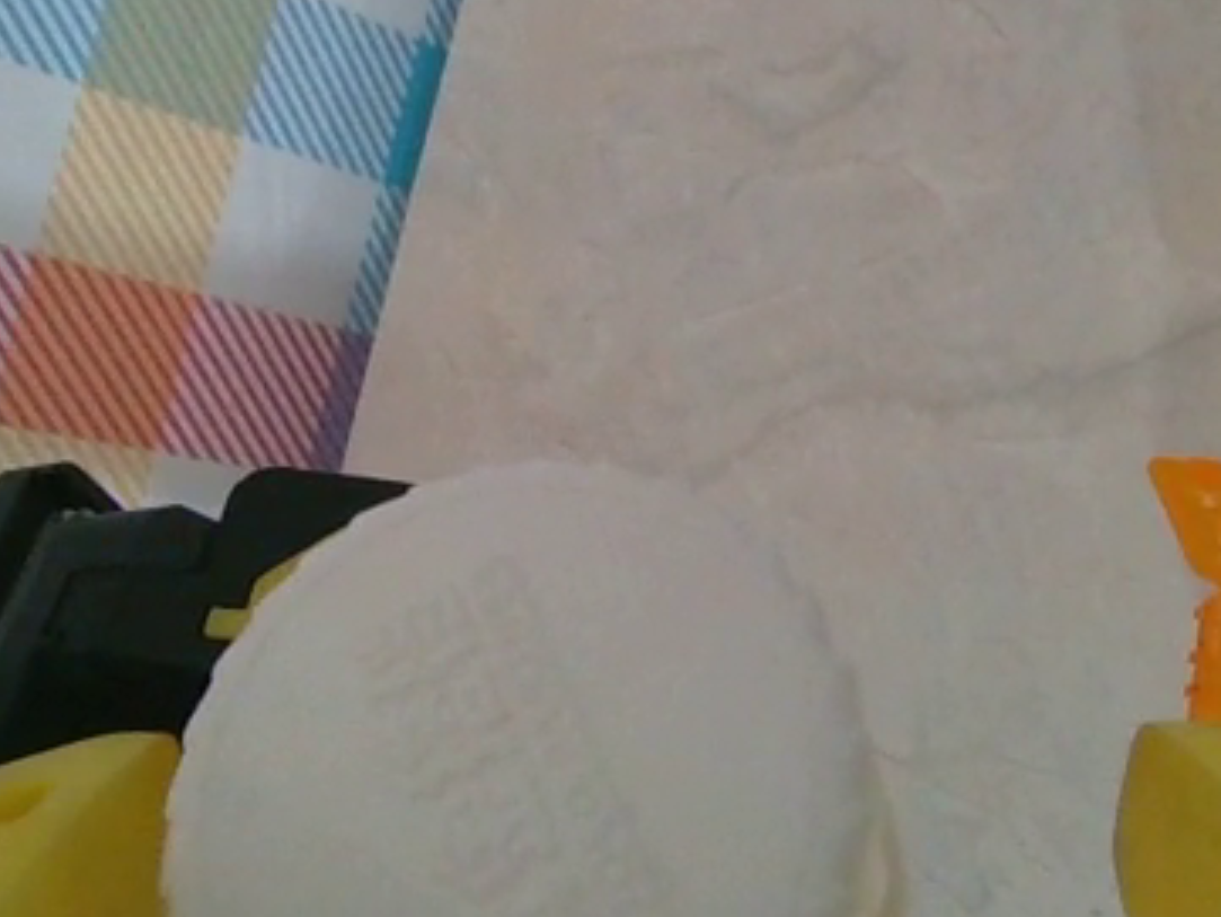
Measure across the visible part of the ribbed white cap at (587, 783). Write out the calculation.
Physical span ≈ 4.0 cm
Opposite edges: (174, 783), (881, 783)
Span in pixels = 881 - 174 = 707 px
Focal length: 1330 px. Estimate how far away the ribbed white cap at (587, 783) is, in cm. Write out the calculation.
Distance from the camera = focal length * physical span / span in pixels = 1330 * 4.0 / 707 = 7.5 cm
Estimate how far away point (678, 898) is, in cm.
6.9
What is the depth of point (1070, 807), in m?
0.345
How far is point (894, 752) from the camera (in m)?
0.392
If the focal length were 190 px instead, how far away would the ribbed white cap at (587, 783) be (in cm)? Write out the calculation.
Distance from the camera = focal length * physical span / span in pixels = 190 * 4.0 / 707 = 1.1 cm
